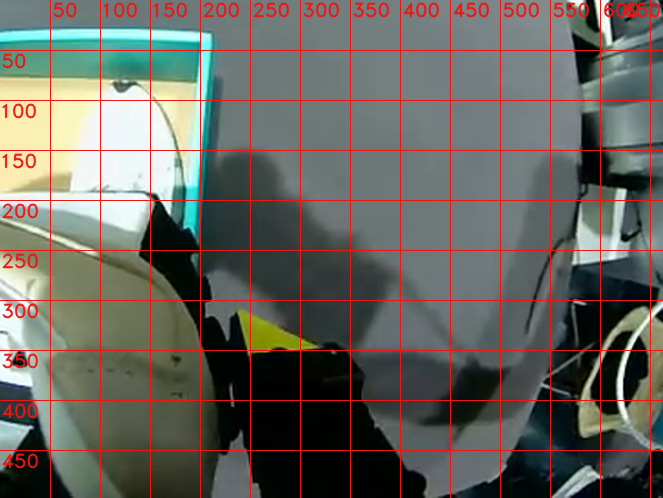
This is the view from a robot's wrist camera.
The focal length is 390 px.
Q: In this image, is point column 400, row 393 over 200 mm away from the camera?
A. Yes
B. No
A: A. Yes
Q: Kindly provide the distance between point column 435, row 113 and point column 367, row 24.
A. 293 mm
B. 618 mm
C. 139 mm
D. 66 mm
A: C. 139 mm
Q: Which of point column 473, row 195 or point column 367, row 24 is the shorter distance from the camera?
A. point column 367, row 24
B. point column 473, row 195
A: A. point column 367, row 24
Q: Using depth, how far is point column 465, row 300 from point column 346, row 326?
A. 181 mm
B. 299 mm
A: A. 181 mm
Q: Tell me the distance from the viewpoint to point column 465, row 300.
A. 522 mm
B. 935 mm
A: A. 522 mm
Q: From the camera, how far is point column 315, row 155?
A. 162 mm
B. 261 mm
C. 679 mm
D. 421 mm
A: D. 421 mm
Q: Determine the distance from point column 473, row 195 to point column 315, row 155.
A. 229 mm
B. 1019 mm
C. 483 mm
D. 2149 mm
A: A. 229 mm
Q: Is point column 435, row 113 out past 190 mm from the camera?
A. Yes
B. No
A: A. Yes
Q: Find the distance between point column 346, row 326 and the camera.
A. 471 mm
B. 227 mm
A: A. 471 mm
